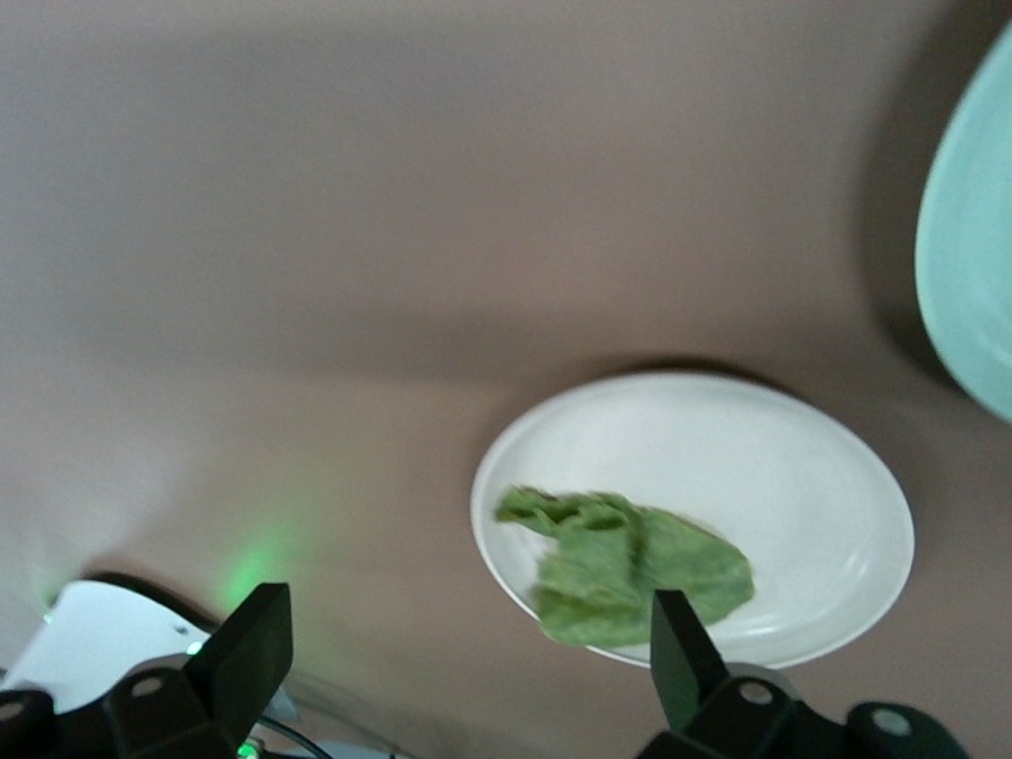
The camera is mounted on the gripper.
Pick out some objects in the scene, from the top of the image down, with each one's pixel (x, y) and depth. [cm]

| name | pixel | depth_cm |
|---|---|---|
| light teal plate | [963, 253] | 19.0 |
| white oval plate | [824, 528] | 28.5 |
| green lettuce leaf | [606, 566] | 31.2 |

